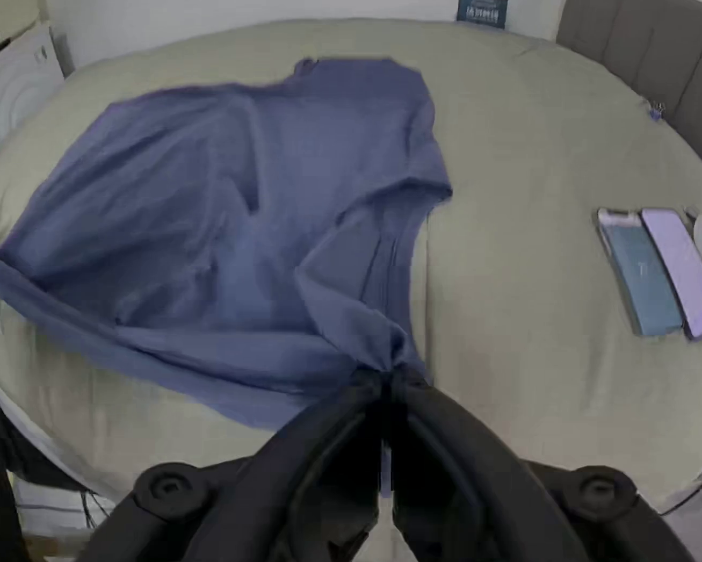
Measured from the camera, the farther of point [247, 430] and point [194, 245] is point [194, 245].
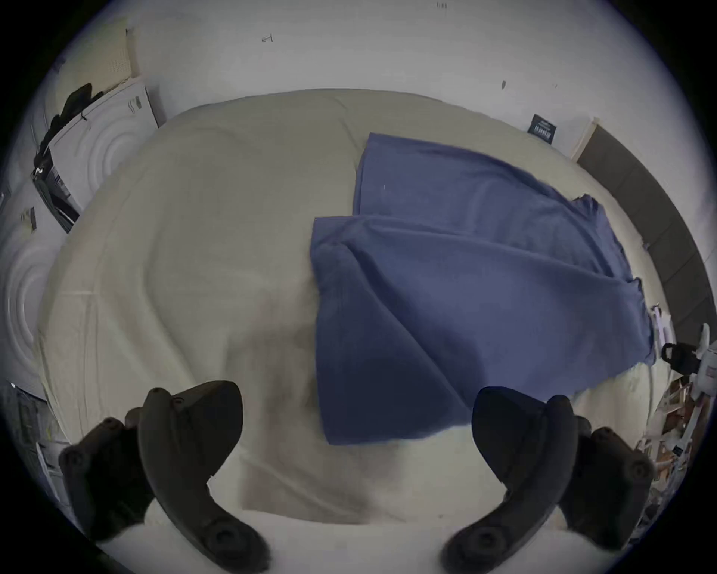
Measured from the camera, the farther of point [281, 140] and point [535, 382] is point [281, 140].
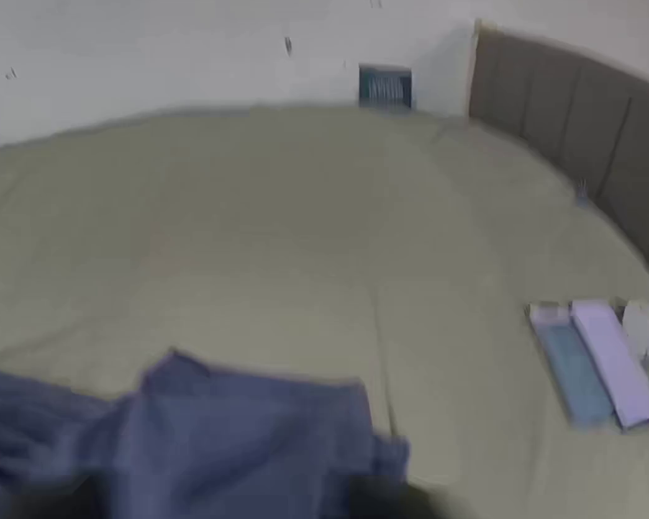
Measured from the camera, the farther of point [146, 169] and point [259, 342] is point [146, 169].
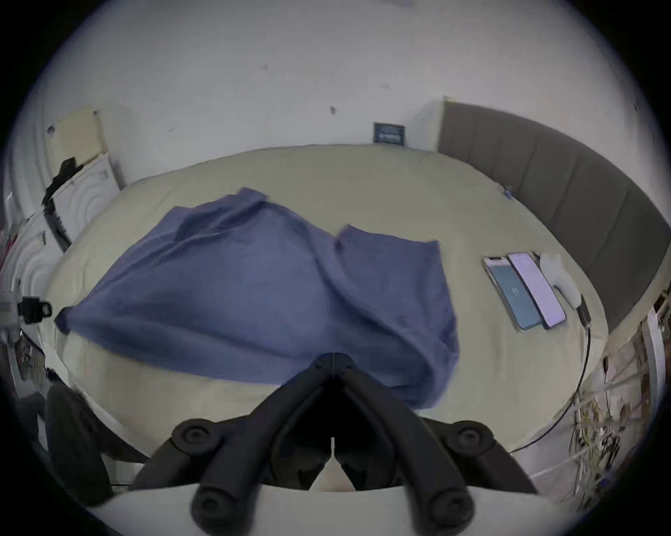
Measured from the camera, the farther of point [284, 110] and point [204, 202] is point [284, 110].
